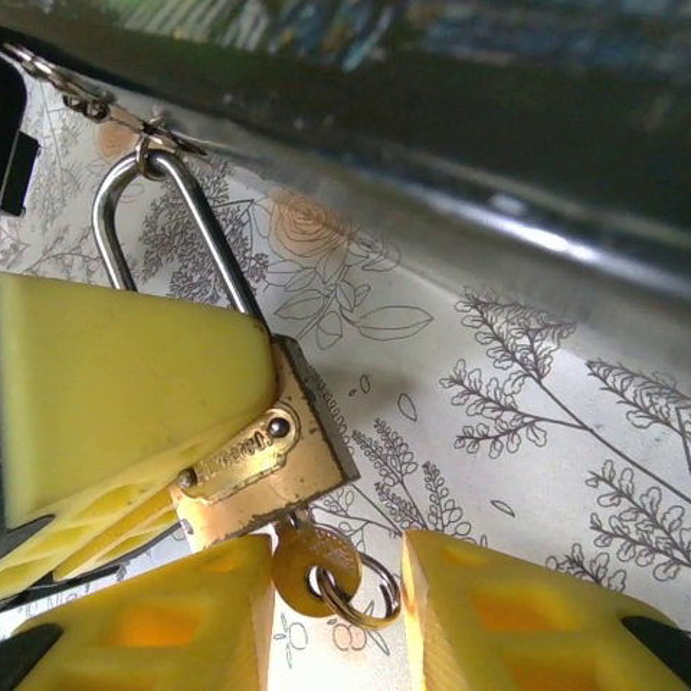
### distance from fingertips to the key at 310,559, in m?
0.008 metres.

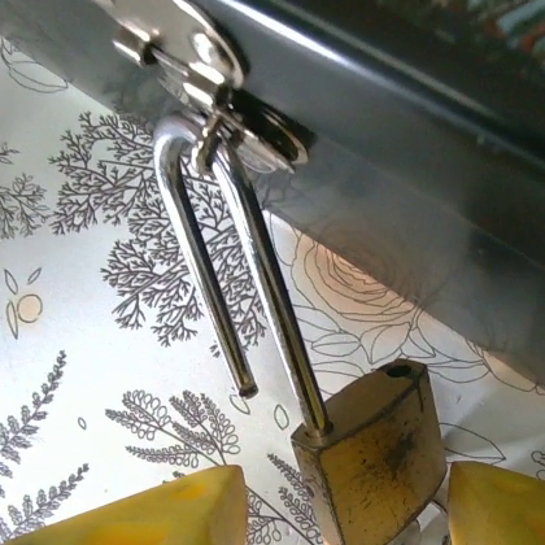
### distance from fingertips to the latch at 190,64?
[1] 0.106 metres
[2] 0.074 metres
[2]

